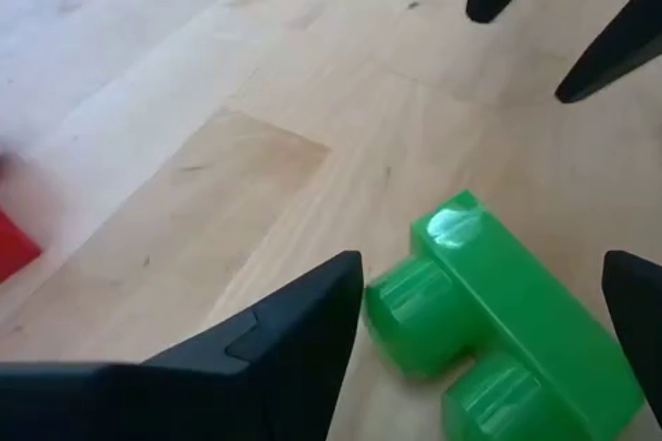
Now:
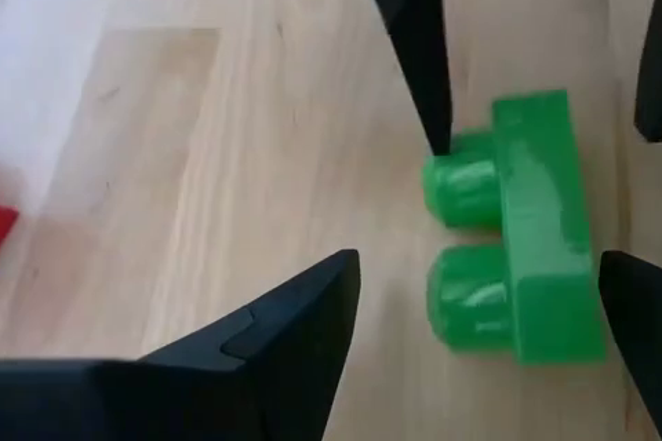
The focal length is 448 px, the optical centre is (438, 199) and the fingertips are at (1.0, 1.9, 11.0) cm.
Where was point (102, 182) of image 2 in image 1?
[142, 256]
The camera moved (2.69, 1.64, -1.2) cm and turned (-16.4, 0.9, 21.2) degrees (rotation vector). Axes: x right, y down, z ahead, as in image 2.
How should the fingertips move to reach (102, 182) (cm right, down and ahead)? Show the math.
Same point in image 1: (142, 256)
Lens distortion: small
With the camera's turn undone = (142, 256) rotated by (16.4, -0.9, -21.2) degrees = (158, 233)
Disparity in x = 158 - 102 = 56 px
Pixels from centre = 158 - 438 = -280 px
Depth = (focal length · move right - pixels from centre · move ahead) / disparity = (448 · 2.69 - (-280) · (-1.2)) / 56 = (1205.12 - 336) / 56 = 869.12 / 56 = 15.5 cm
Right of the camera = (x - centre x) · depth / focal length = (102 - 438) · 15.5 / 448 = -11.6 cm
Down from the camera = (y - centre y) · depth / focal length = (182 - 199) · 15.5 / 448 = -0.6 cm
From the fingertips = (right, down, depth) - fingertips = (-11.6, -0.6, 15.5) - (1.0, 1.9, 11.0) = (-12.6, -2.5, 4.5) cm
Is that point where the fingertips would close? no
